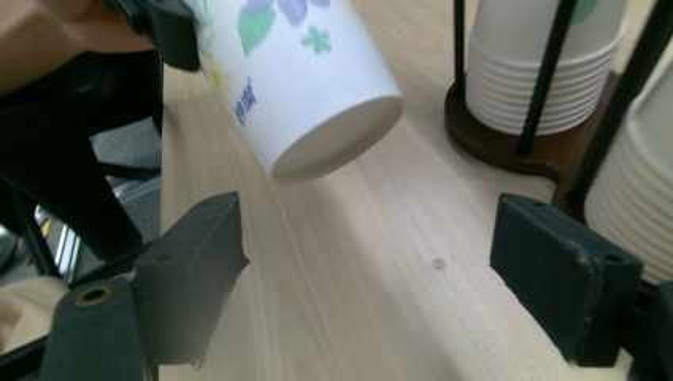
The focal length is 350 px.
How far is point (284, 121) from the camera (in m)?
0.099
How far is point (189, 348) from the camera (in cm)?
6.8
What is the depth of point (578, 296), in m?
0.067
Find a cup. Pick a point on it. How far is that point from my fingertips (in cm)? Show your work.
Where the fingertips would meet: at (363, 210), depth ≈ 11.2 cm
Cup: at (297, 88), depth ≈ 9.7 cm
Forward = object depth − fingertip depth = 9.7 − 11.2 = -1.5 cm
Right of the fingertips ≈ -2.0 cm
Down from the fingertips ≈ -3.5 cm
Straight-line distance = √(forward² + right² + down²) = √((-1.5)² + (-2.0)² + (-3.5)²) = 4.3 cm
